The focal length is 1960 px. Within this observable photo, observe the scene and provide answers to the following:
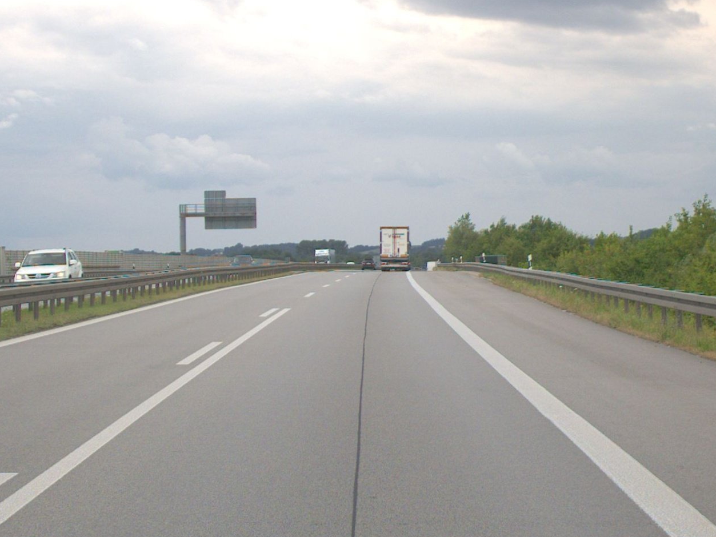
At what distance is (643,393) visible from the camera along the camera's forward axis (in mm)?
20116

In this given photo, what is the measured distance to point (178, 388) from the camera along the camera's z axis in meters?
20.5

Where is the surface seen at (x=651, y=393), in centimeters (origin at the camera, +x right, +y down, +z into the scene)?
(303, 129, 2026)

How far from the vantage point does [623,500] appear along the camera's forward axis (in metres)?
11.6

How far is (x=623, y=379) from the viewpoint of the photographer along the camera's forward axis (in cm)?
2244

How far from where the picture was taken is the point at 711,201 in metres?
58.4

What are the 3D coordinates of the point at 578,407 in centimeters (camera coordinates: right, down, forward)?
(209, 131, 1863)

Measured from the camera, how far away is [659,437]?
617 inches

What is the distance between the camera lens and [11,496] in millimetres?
11824

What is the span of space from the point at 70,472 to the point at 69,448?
56.1 inches

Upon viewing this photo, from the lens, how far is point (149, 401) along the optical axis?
18599 mm

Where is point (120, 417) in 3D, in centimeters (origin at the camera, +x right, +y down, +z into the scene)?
(-206, 128, 1695)

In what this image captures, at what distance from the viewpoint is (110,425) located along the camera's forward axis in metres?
16.3
